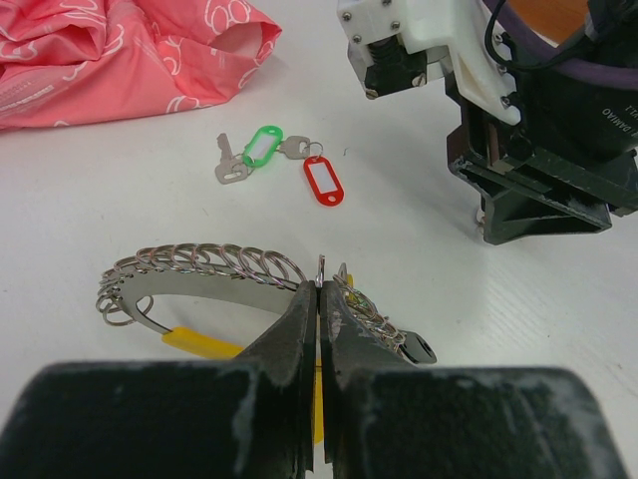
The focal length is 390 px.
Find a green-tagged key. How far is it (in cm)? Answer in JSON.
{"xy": [260, 150], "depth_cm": 31.2}
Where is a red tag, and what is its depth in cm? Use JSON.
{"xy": [320, 174], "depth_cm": 30.3}
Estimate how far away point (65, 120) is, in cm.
30.9
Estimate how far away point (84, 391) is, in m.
0.03
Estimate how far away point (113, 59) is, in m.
0.31
